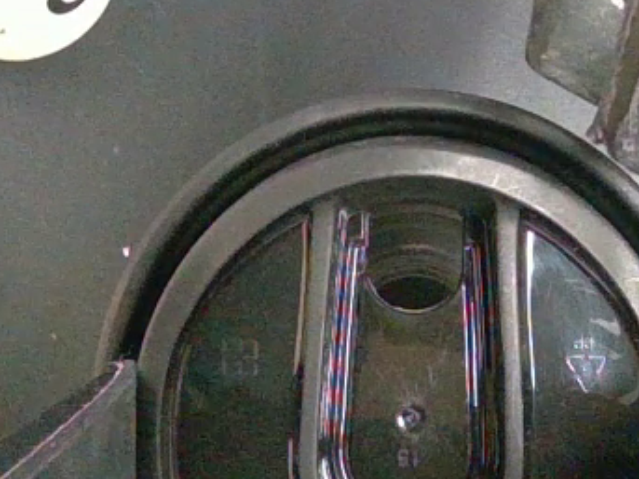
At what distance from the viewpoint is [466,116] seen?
0.101 meters

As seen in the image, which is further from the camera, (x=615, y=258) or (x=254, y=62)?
(x=254, y=62)

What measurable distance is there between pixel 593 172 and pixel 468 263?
23 millimetres

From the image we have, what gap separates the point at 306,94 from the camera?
23.0 cm

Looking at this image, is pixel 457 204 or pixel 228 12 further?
pixel 228 12

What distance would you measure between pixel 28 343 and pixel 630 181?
18.8 cm

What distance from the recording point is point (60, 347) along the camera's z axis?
0.228 m

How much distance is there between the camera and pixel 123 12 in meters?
0.242

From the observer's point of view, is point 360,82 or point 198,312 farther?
point 360,82

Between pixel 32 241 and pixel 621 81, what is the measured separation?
20.1 centimetres

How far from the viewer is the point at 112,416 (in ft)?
0.282

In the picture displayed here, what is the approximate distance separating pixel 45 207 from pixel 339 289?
0.167 meters

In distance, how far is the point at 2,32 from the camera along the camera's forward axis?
216 millimetres

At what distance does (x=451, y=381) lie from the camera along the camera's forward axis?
0.093 meters

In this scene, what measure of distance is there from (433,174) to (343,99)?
22 mm

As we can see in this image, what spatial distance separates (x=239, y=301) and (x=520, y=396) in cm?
3.7

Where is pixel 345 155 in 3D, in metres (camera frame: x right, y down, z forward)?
(0.003, -0.011, 0.092)

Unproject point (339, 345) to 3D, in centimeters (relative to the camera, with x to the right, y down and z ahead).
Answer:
(0.3, 1.3, 9.3)

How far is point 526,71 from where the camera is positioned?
22.2cm

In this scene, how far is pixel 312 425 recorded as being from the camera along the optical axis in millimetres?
91

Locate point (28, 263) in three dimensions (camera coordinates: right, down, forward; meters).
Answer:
(-0.087, 0.007, 0.233)
